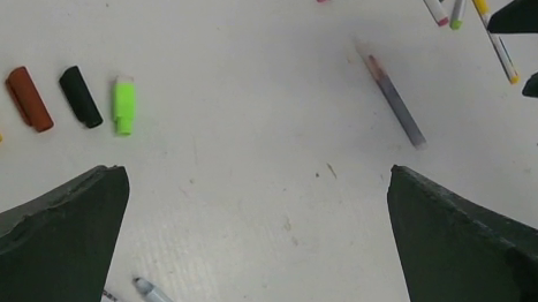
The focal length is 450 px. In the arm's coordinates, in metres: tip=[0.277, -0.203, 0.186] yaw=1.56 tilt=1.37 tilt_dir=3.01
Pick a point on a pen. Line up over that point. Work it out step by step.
Pen: pixel (152, 293)
Spot straight below the gripper: (125, 253)
Offset right in the picture ≈ 0.018 m
Offset up in the picture ≈ -0.023 m
Picture right, in the arm's axes = (cos(yaw), sin(yaw)) = (cos(1.56), sin(1.56)) = (0.011, 1.000)
Picture up, in the arm's axes = (-sin(yaw), cos(yaw)) = (-1.000, 0.011)
Move = offset right · picture right + offset up · picture up = 0.018 · (0.011, 1.000) + (-0.023) · (-1.000, 0.011) = (0.023, 0.018) m
Goal = tip + move = (0.277, -0.203) + (0.023, 0.018) = (0.300, -0.185) m
Distance to move = √(0.023² + 0.018²) = 0.029 m
Lined up to begin with (within 0.02 m)? 0.029 ≥ 0.02, so no
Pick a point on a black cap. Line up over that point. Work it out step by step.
Black cap: pixel (73, 83)
Spot straight below the gripper: (125, 253)
Offset right in the picture ≈ -0.051 m
Offset up in the picture ≈ 0.100 m
Picture right, in the arm's axes = (cos(yaw), sin(yaw)) = (cos(1.56), sin(1.56)) = (0.011, 1.000)
Picture up, in the arm's axes = (-sin(yaw), cos(yaw)) = (-1.000, 0.011)
Move = offset right · picture right + offset up · picture up = -0.051 · (0.011, 1.000) + 0.100 · (-1.000, 0.011) = (-0.101, -0.050) m
Goal = tip + move = (0.277, -0.203) + (-0.101, -0.050) = (0.176, -0.253) m
Distance to move = √((-0.101)² + (-0.050)²) = 0.113 m
Lined up to begin with (within 0.02 m)? 0.113 ≥ 0.02, so no
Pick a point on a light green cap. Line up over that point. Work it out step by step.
Light green cap: pixel (123, 93)
Spot straight below the gripper: (125, 253)
Offset right in the picture ≈ -0.018 m
Offset up in the picture ≈ 0.101 m
Picture right, in the arm's axes = (cos(yaw), sin(yaw)) = (cos(1.56), sin(1.56)) = (0.011, 1.000)
Picture up, in the arm's axes = (-sin(yaw), cos(yaw)) = (-1.000, 0.011)
Move = offset right · picture right + offset up · picture up = -0.018 · (0.011, 1.000) + 0.101 · (-1.000, 0.011) = (-0.101, -0.017) m
Goal = tip + move = (0.277, -0.203) + (-0.101, -0.017) = (0.176, -0.220) m
Distance to move = √((-0.101)² + (-0.017)²) = 0.102 m
Lined up to begin with (within 0.02 m)? 0.102 ≥ 0.02, so no
